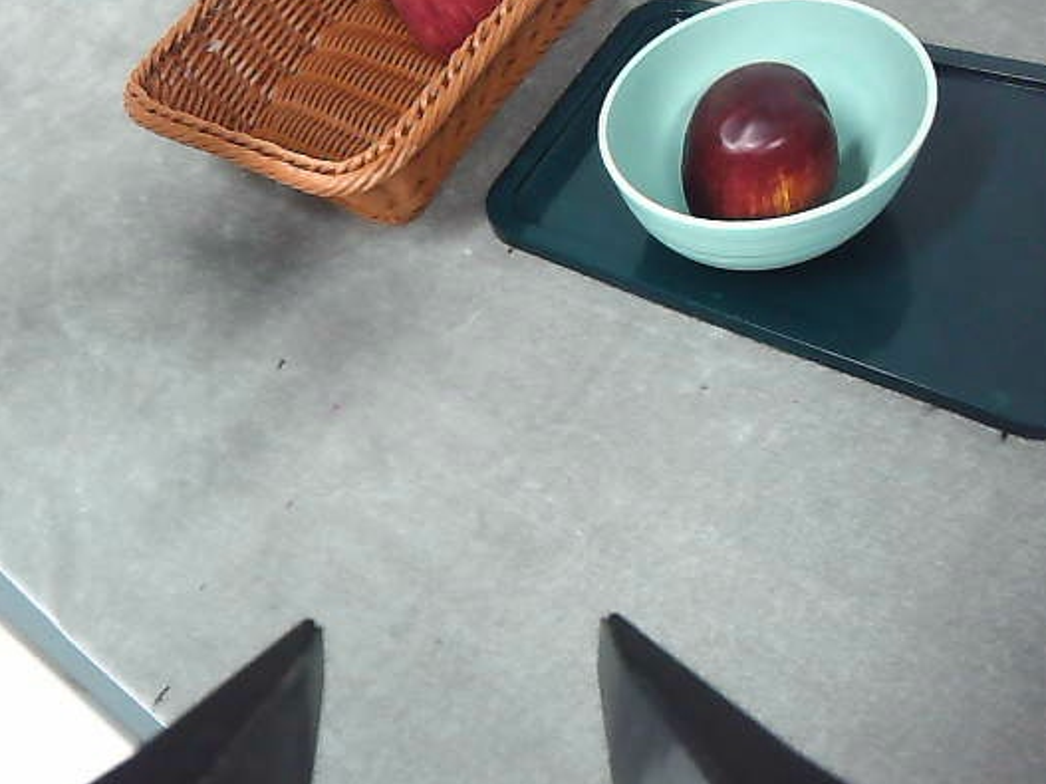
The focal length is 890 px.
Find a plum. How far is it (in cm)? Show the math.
Location: (759, 141)
Edge pixels: (685, 140), (836, 140)
Apparent size = 836 - 685 = 151 px
Actual size ~ 5.4 cm
Distance = focal length * actual size / apparent size = 890 * 5.4 / 151 = 31.8 cm
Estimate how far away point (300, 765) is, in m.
0.108
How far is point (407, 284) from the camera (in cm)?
42.9
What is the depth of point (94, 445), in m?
0.442
